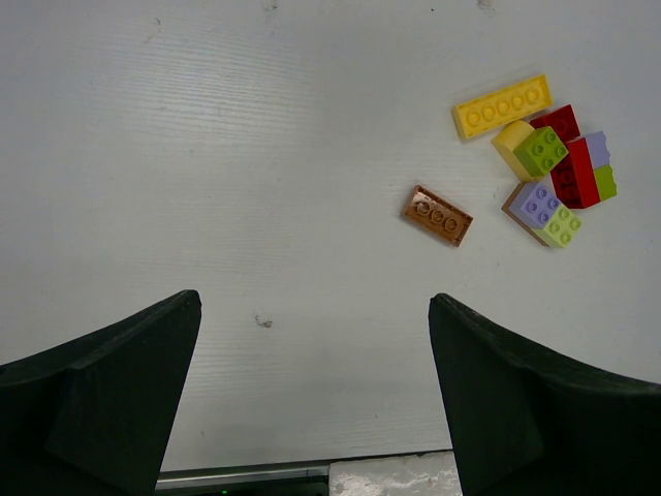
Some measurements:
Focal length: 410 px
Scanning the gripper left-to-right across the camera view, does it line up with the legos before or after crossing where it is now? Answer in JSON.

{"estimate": "after"}

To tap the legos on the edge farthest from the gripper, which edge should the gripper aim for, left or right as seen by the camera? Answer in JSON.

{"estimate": "right"}

